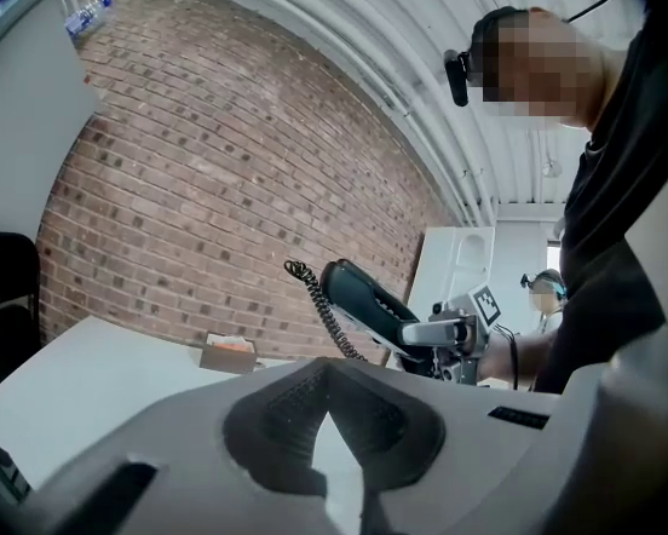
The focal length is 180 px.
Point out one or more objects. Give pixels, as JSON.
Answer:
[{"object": "table", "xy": [97, 373]}, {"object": "handset", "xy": [362, 303]}]

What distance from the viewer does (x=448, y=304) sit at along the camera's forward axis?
268mm

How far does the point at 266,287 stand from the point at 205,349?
1.200 ft

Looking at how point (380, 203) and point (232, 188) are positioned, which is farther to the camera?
point (380, 203)

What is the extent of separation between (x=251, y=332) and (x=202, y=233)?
1.574 ft

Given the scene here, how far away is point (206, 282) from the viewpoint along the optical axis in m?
0.64

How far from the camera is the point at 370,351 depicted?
4.283ft

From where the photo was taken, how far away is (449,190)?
5.937ft

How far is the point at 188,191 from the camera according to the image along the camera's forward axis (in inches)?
21.78

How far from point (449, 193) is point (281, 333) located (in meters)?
2.23

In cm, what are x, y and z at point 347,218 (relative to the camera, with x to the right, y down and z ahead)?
(8.2, -28.5, 103.5)

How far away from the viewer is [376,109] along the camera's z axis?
1.11 m

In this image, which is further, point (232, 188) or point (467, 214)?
point (467, 214)

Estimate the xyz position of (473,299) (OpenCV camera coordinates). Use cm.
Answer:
(19.6, 4.5, 22.0)

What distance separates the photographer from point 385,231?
4.112 feet

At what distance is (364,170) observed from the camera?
1.08 m

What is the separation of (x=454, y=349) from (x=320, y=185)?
0.91m

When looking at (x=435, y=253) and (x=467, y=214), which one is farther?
(x=467, y=214)
